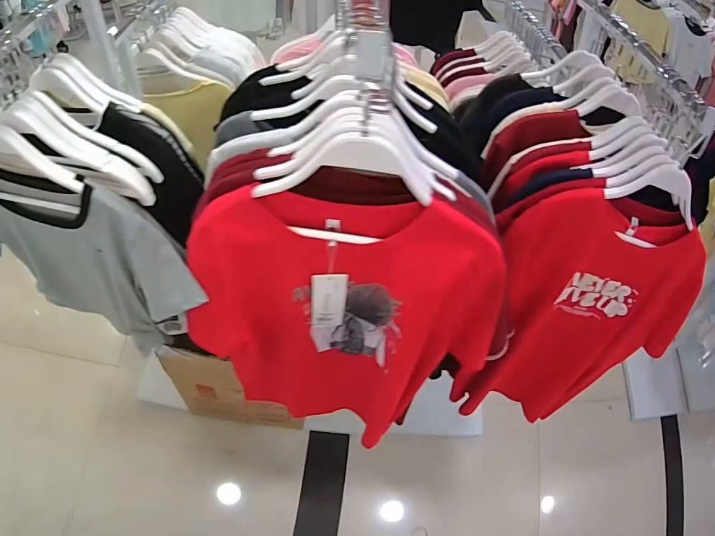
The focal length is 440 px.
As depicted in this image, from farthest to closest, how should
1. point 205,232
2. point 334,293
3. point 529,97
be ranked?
point 529,97, point 334,293, point 205,232

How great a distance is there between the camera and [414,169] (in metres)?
0.475

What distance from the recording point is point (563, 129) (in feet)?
2.034

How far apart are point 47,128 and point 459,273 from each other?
547 millimetres

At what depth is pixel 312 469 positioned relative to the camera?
1365 millimetres

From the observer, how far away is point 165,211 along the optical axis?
1.900ft

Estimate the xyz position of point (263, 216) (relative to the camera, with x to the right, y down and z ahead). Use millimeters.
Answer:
(-107, -59, 498)

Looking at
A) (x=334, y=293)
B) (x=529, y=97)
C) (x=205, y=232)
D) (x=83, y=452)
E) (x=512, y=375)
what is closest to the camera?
(x=205, y=232)

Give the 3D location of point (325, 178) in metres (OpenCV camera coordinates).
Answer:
(-0.036, -0.105, 0.516)

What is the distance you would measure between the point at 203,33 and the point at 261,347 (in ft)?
2.491

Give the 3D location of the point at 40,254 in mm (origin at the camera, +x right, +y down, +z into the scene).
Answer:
(-518, -21, 596)

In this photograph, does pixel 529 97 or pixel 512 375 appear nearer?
pixel 529 97

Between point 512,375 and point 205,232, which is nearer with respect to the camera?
point 205,232

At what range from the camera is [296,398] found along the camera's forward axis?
845 millimetres

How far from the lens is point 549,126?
631mm

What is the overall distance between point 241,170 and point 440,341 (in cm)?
35.1

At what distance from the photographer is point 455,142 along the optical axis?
611 millimetres

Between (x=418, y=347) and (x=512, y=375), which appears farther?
(x=512, y=375)

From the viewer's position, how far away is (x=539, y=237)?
1.940 feet

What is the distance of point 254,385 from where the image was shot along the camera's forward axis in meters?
0.814

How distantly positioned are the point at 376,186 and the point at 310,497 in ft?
3.809

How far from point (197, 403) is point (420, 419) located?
732 mm

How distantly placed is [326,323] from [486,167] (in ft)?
1.209
